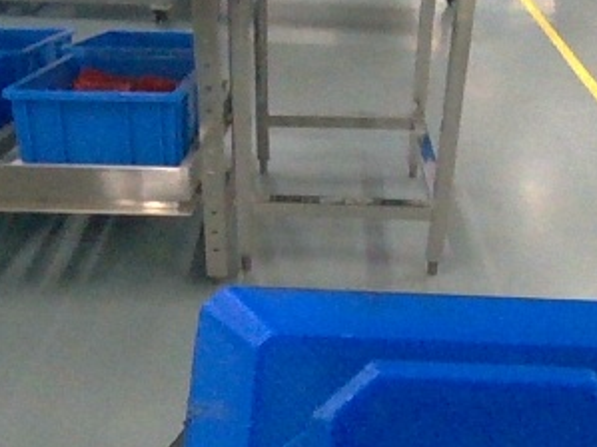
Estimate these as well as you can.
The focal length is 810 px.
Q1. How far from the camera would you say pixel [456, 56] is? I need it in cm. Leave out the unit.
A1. 175.2

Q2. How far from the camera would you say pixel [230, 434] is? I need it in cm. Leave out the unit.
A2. 7.0

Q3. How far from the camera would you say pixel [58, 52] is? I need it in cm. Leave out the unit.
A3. 235.0

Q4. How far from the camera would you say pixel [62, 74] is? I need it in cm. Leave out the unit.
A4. 197.0

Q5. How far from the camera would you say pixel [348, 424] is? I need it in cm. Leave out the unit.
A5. 6.4

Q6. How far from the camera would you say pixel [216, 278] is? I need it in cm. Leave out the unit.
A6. 197.7

